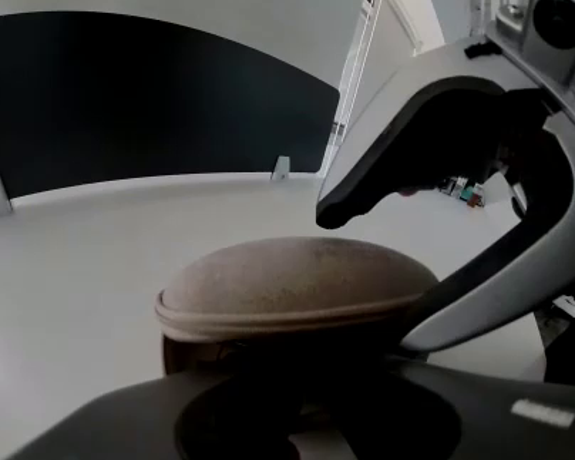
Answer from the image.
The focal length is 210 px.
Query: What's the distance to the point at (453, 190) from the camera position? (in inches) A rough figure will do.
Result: 55 inches.
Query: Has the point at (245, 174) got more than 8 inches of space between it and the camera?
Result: Yes.
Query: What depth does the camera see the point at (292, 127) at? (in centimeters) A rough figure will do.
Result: 49 centimeters.
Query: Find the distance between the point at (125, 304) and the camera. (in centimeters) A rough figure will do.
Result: 15 centimeters.
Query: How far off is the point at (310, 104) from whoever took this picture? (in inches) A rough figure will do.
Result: 19 inches.
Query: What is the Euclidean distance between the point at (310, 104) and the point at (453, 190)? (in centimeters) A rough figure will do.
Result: 155 centimeters.
